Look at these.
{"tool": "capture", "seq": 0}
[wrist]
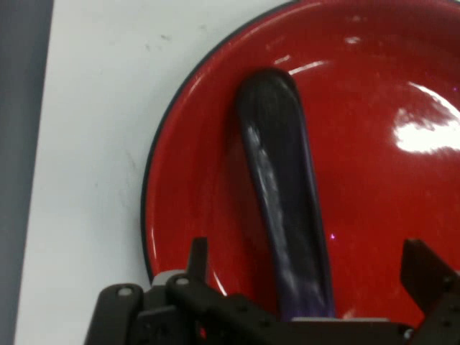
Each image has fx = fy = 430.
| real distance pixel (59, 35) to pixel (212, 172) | 5.7in |
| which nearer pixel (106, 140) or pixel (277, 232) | pixel (277, 232) |
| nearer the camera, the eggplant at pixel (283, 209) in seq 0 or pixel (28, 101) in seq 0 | the eggplant at pixel (283, 209) in seq 0 |
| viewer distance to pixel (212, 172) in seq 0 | 10.6in |
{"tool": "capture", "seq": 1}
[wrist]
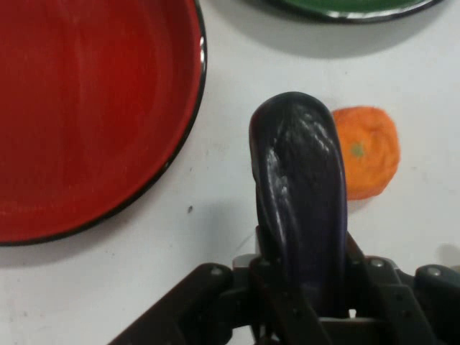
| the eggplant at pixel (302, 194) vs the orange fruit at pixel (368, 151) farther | the orange fruit |
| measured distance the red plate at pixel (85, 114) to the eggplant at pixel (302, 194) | 8.0in |
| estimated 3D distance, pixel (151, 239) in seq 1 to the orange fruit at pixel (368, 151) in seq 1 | 6.0in |
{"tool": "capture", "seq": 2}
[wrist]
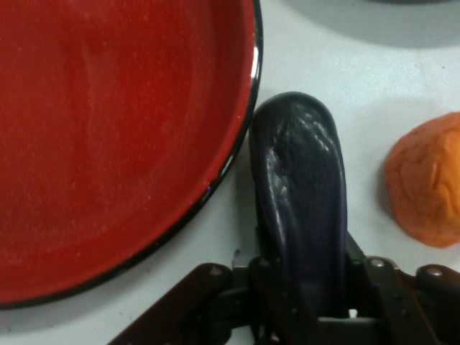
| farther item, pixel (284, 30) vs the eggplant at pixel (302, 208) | pixel (284, 30) |
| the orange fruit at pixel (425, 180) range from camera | 7.3in |
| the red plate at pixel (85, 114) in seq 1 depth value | 11.9in |
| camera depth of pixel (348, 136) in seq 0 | 10.4in |
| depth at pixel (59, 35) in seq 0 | 11.8in |
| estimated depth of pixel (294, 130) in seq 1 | 6.0in |
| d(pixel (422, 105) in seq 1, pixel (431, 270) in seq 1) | 7.9in |
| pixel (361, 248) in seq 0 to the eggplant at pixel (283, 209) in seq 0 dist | 2.0in |
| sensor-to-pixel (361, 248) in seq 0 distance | 10.0in |
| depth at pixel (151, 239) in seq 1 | 11.7in |
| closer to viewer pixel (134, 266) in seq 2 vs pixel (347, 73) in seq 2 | pixel (134, 266) in seq 2 |
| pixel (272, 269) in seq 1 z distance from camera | 5.1in |
